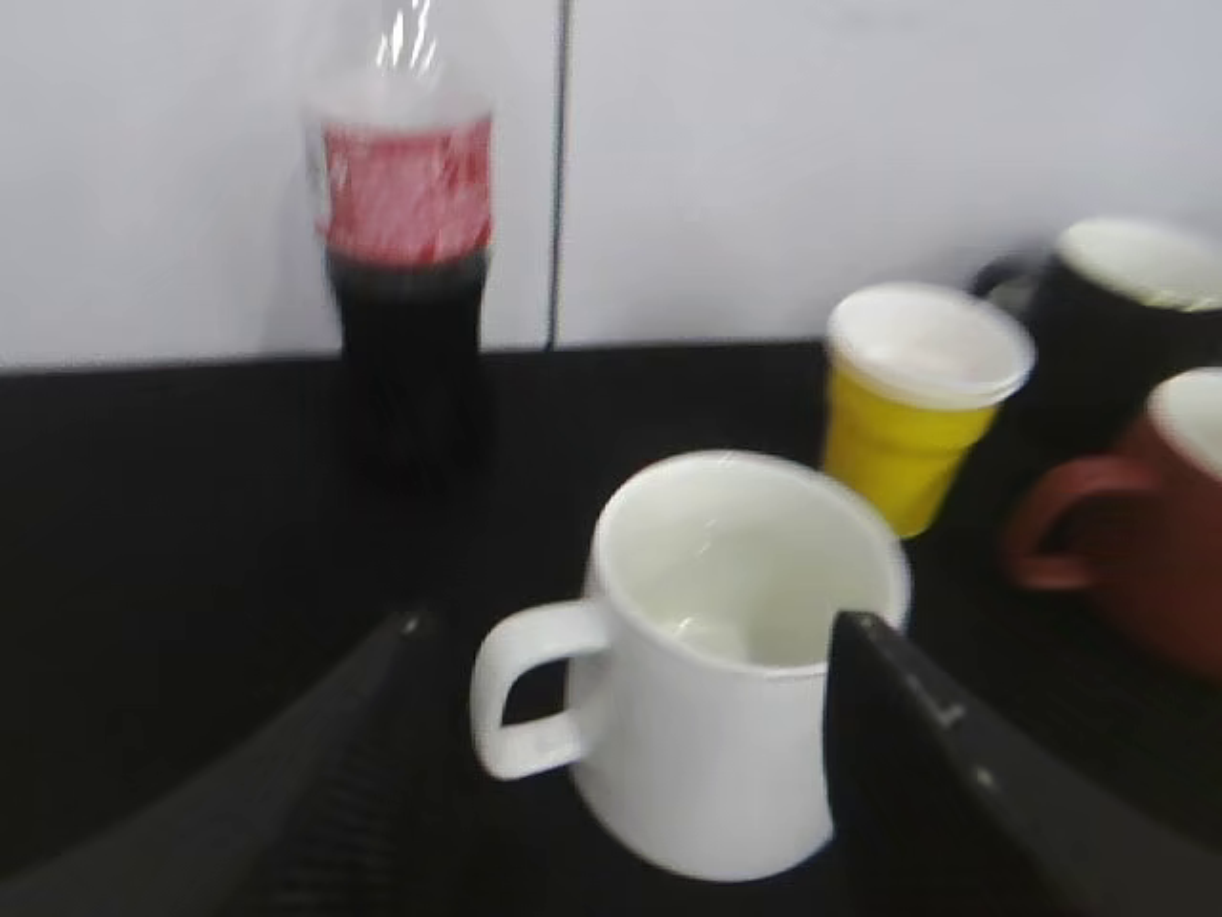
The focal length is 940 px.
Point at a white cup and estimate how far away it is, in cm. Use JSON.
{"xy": [728, 558], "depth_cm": 28.7}
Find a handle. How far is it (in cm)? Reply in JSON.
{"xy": [531, 639], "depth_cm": 22.6}
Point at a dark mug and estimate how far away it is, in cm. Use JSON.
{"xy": [1121, 314], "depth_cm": 39.7}
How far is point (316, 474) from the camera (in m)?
0.37
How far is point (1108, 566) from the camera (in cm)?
33.0
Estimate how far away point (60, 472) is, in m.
0.35
